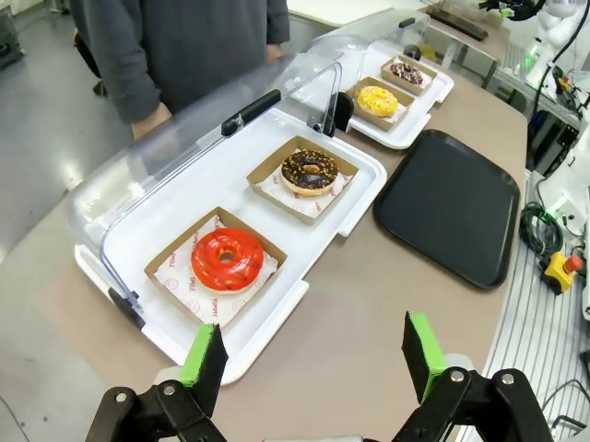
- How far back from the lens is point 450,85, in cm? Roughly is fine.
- 81 cm
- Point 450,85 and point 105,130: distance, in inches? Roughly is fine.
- 74 in
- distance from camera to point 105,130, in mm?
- 1776 mm
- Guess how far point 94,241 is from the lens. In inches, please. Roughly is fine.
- 11 in
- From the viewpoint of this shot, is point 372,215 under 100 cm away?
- yes
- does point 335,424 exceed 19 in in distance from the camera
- no
